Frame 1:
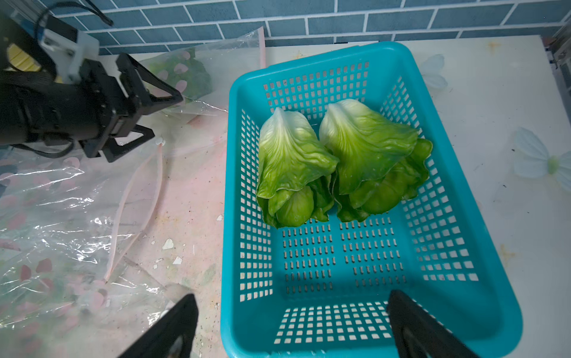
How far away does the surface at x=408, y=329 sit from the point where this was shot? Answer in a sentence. Its depth is about 3.1 inches.
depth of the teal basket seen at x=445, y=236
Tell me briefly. 8.8 inches from the camera.
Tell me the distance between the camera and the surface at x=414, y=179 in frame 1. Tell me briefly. Depth: 9.3 inches.
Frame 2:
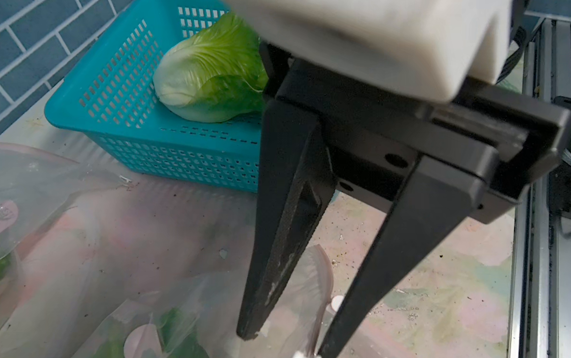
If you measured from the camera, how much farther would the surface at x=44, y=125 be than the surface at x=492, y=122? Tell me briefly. Something like 16.2 inches.
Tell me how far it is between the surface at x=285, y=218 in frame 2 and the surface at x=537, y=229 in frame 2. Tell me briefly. ~15.1 inches
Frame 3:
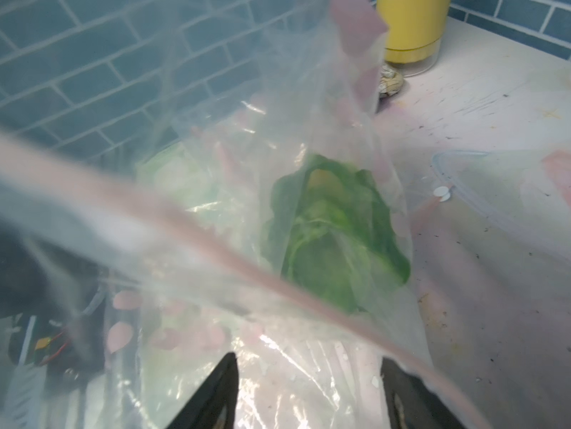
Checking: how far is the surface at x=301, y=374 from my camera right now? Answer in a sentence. It's about 8.7 inches away.
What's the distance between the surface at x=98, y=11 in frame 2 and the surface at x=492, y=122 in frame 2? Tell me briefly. Around 27.8 inches.
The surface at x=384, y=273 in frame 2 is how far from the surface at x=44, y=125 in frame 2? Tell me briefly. Roughly 22.4 inches in a straight line.
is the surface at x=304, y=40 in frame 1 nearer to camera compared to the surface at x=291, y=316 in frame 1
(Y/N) N
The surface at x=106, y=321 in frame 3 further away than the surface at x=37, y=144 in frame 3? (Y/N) N
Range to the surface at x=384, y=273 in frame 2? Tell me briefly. 3.7 inches, roughly.
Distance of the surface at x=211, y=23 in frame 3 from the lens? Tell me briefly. Approximately 17.6 inches.
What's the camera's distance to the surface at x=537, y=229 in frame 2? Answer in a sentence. The depth is 14.0 inches.
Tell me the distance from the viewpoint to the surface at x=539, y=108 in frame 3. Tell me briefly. 12.4 inches or so.
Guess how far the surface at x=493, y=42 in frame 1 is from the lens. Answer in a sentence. That's 15.3 inches.
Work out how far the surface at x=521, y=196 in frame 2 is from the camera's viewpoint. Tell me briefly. Estimated at 3.9 inches.
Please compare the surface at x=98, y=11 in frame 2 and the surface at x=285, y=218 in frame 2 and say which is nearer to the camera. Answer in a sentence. The surface at x=285, y=218 in frame 2 is the nearer one.
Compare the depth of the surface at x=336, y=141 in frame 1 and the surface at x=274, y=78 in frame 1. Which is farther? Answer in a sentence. I think the surface at x=274, y=78 in frame 1.
